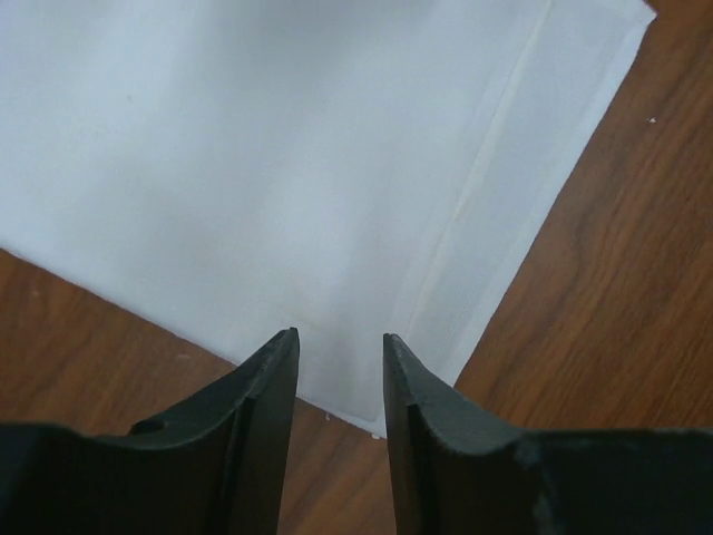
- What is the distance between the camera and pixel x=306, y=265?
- about 209 mm
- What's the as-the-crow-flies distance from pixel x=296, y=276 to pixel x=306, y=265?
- about 7 mm
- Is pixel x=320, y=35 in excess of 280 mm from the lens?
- no
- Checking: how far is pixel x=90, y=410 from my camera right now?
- about 216 mm
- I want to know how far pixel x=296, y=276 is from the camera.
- about 210 mm
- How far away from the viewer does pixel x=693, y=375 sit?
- about 215 mm
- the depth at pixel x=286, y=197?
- about 206 mm
